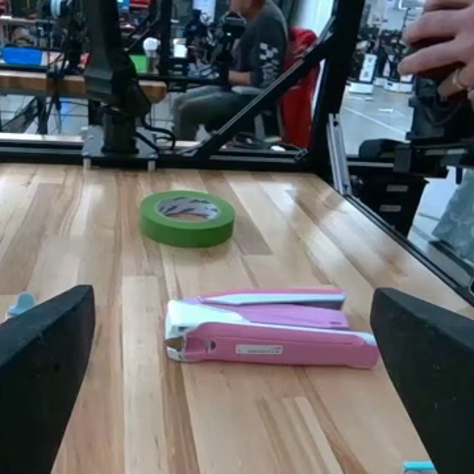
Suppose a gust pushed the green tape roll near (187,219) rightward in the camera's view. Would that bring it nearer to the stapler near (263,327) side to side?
Yes

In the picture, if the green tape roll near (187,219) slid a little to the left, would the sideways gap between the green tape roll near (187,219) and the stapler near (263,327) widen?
Yes

